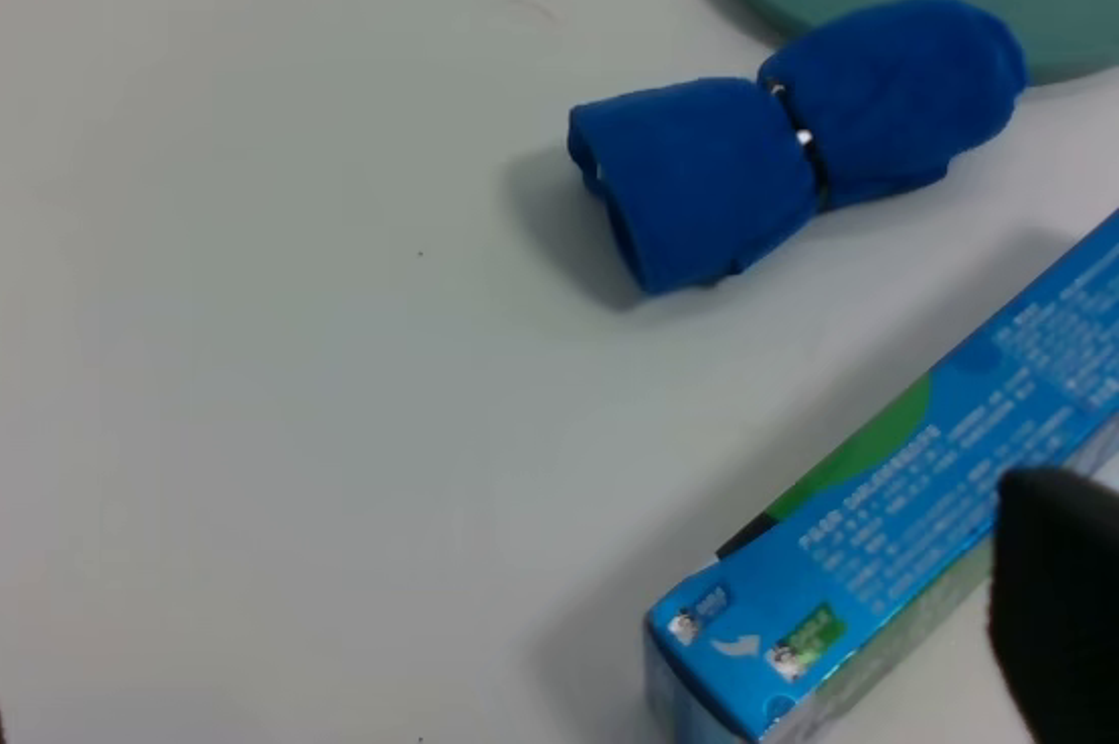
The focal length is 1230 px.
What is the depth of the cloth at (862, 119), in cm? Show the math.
True size ~ 16.1 cm
Opposite edges: (607, 207), (1024, 64)
Size in pixels = sqrt((1024 - 607)**2 + (207 - 64)**2) = 441 px
Distance from the camera = focal length * true size / size in pixels = 1230 * 16.1 / 441 = 44.9 cm
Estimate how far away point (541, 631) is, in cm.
37.6
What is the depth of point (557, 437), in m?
0.418
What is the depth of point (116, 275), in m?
0.482
